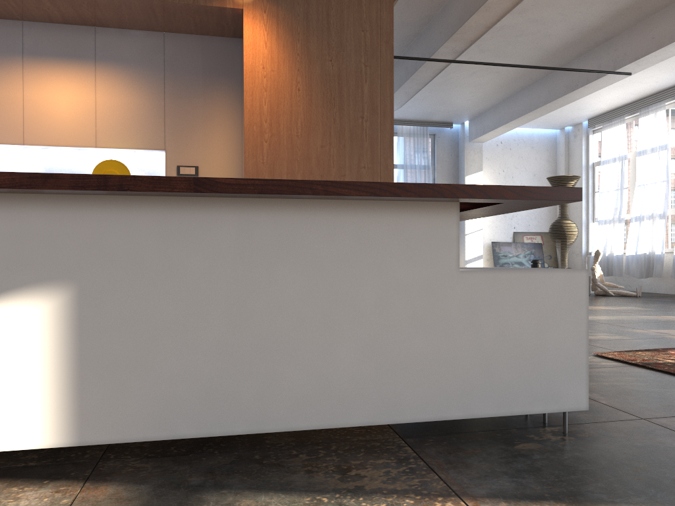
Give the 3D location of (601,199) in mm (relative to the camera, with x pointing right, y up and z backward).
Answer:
(5439, 1513, -13280)

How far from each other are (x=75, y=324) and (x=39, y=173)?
0.48 metres

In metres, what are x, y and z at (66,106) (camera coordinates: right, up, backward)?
(-2.17, 1.17, -4.28)

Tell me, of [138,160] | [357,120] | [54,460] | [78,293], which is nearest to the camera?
[78,293]

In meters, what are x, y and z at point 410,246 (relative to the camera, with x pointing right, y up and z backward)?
(0.17, 0.07, -2.11)

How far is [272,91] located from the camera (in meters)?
4.07

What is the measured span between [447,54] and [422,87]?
4.95 ft

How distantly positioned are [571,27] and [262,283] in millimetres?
7840

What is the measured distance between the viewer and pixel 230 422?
1.97 metres

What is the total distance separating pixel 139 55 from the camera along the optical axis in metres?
4.39

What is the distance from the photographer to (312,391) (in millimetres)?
2034

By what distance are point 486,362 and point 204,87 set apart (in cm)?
335

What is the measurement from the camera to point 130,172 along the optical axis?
4.18 meters

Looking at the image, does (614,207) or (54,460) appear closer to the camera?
(54,460)

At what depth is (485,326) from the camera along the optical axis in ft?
7.15

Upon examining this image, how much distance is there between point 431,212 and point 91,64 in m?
3.40

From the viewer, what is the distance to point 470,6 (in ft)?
22.0

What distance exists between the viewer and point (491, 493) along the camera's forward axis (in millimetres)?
1740

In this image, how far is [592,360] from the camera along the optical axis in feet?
13.2

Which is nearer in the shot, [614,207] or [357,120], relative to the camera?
[357,120]

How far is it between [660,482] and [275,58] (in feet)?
11.3

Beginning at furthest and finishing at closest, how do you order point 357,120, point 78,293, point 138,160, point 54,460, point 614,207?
point 614,207, point 138,160, point 357,120, point 54,460, point 78,293
